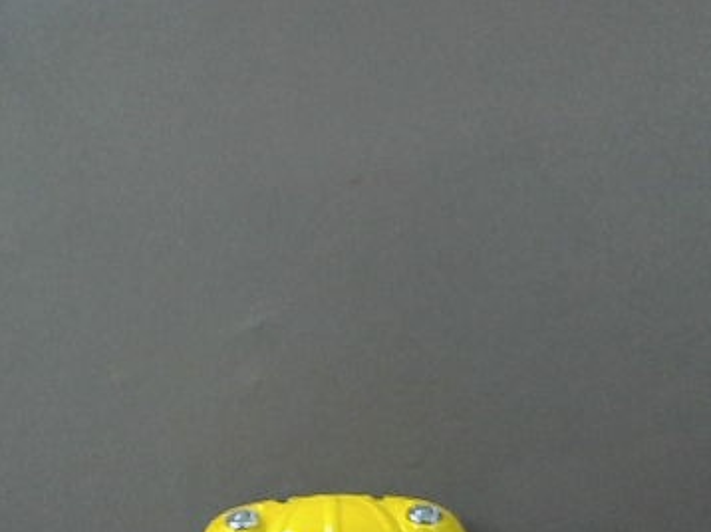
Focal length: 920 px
> Tell me whether the surface at (126, 487) is closer to the camera than the surface at (394, 66).
yes
> How far is the surface at (596, 76) beyond the surface at (279, 525) as seen from the camera? (in millimetres) Leave out the unit.
63
> Find out if the surface at (481, 392) is farther than 110 millimeters from the camera
yes
